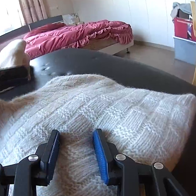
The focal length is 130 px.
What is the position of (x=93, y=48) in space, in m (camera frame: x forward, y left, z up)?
(1.363, 0.039, 0.548)

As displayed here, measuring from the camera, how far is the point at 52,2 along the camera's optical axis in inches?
101.24

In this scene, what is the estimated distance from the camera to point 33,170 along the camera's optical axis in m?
0.063

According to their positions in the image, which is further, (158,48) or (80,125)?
(158,48)

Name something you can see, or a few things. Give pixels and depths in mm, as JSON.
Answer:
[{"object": "black padded table", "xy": [130, 65], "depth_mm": 380}, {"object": "fluffy white knitted sweater", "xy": [98, 111], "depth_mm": 146}, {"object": "red cover", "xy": [77, 34], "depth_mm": 1194}]

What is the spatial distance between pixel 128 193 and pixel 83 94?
0.463 ft

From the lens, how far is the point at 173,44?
6.335 feet

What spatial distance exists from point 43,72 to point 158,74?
1.292ft

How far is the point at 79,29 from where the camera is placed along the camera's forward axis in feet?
4.376

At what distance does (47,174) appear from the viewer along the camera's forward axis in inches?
2.54

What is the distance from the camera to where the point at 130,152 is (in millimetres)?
104

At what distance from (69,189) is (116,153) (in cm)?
5.0

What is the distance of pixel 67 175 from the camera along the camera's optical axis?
0.306ft

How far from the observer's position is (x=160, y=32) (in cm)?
199.0

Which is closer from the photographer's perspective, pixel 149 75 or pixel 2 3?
pixel 149 75

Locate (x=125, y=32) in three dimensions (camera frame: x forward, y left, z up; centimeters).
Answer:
(165.9, -42.2, 92.9)

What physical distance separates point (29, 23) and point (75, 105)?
3166 millimetres

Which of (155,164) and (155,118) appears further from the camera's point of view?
(155,118)
